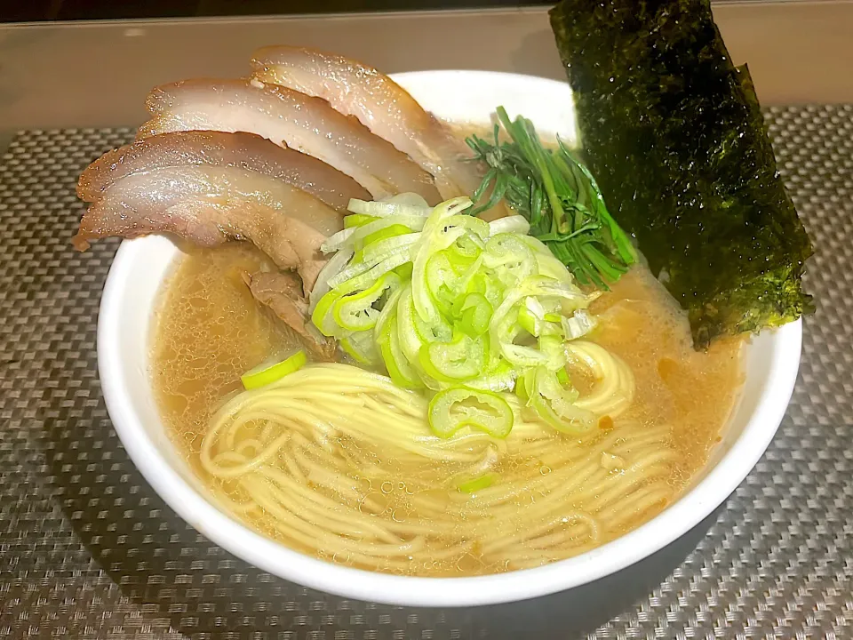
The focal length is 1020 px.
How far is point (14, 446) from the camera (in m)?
0.35
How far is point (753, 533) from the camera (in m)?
0.33
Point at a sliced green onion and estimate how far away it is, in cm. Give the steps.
Position in the image: (469, 412)
Endpoints: (429, 409), (513, 416)
Span in pixels = sqrt((513 - 429)^2 + (416 - 409)^2) = 84 px
Actual span: about 2.5 cm
Depth = focal length * actual span / span in pixels = 1020 * 2.5 / 84 = 30.4 cm
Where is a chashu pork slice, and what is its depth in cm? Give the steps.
Position in the image: (288, 129)
Endpoints: (155, 89), (429, 174)
Span in pixels = sqrt((429 - 155)^2 + (174 - 89)^2) = 287 px
Actual span: about 9.6 cm
Depth = focal length * actual span / span in pixels = 1020 * 9.6 / 287 = 34.1 cm
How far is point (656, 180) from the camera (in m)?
0.32
